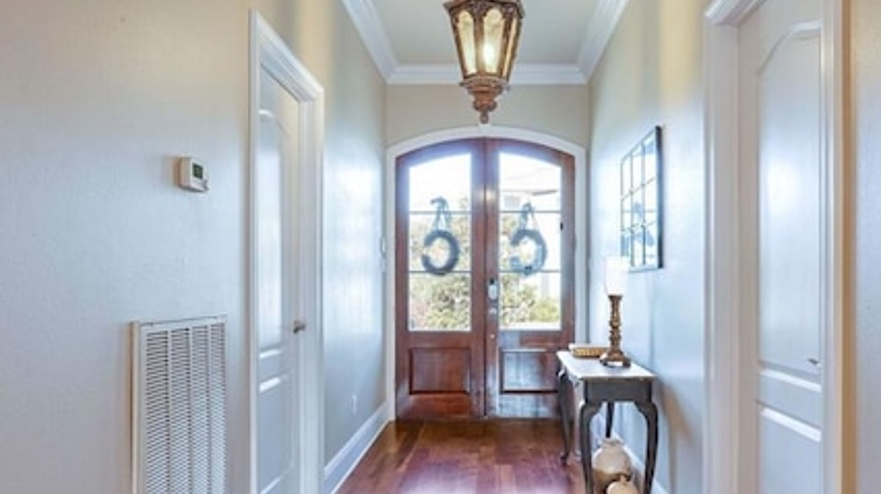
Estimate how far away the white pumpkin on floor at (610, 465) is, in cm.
368.2
